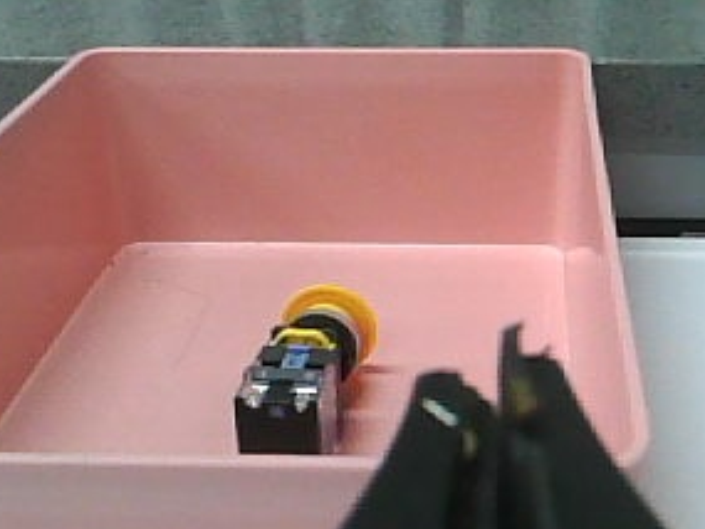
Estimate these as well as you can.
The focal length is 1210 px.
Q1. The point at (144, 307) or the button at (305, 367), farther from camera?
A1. The point at (144, 307).

